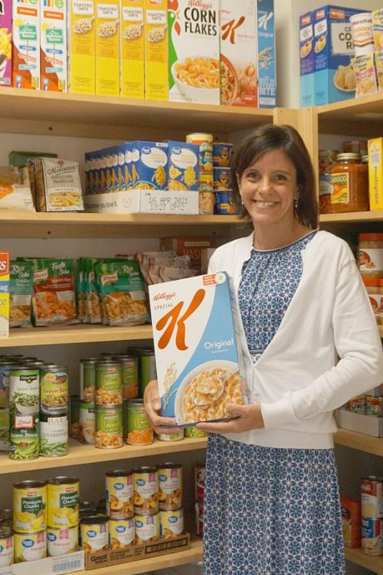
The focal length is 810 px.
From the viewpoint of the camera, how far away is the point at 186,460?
302cm

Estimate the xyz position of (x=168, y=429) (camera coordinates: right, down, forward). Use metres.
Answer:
(-0.06, 0.37, 2.11)

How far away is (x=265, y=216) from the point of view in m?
2.02

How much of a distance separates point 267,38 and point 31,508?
1683mm

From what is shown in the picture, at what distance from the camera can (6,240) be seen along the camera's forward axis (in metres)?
2.72

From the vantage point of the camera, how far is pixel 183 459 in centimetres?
302

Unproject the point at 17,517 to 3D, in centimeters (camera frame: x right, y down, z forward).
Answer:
(-51, 67, 241)

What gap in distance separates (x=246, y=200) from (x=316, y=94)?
2.63 feet

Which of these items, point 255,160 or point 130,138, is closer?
point 255,160

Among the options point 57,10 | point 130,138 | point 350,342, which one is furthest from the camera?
point 130,138

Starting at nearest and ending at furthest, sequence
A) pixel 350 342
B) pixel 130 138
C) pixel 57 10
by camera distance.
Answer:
pixel 350 342 → pixel 57 10 → pixel 130 138

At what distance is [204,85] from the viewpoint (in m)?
2.60

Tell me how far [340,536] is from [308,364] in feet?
1.44

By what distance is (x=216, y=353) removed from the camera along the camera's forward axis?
1.98m

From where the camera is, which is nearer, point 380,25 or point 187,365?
point 187,365

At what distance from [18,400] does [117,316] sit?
443 mm

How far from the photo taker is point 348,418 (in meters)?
2.63

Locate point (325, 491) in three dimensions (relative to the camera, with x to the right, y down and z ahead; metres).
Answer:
(0.33, 0.50, 2.00)

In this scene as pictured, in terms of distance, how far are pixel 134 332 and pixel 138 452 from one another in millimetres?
369

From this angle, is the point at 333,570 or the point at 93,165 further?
the point at 93,165

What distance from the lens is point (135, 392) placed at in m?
2.67

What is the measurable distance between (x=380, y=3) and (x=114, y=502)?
2002 millimetres

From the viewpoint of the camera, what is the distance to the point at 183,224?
3.00m
